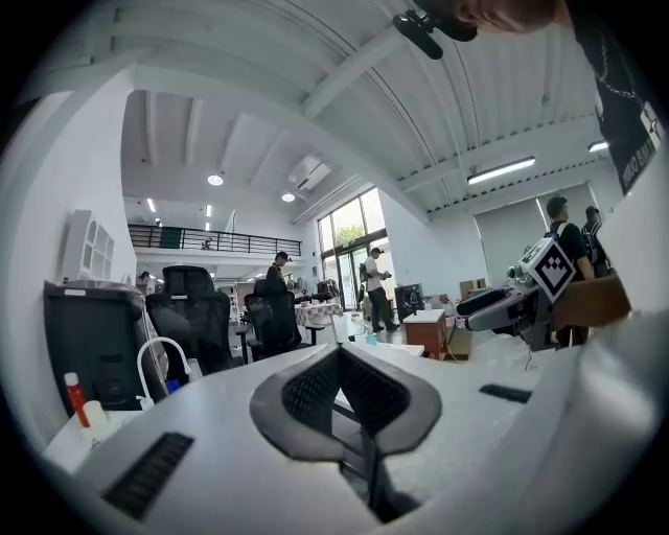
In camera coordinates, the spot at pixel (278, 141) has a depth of 4.18 metres.
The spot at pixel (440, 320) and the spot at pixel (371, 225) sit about 4.36 metres from each other.
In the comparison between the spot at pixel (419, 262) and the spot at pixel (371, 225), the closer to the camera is the spot at pixel (419, 262).
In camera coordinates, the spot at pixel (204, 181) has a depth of 4.84 metres.
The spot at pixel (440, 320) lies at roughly 1.70 metres from the camera.
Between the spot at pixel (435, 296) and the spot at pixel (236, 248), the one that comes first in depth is the spot at pixel (435, 296).
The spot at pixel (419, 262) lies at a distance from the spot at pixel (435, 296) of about 1.01 metres.
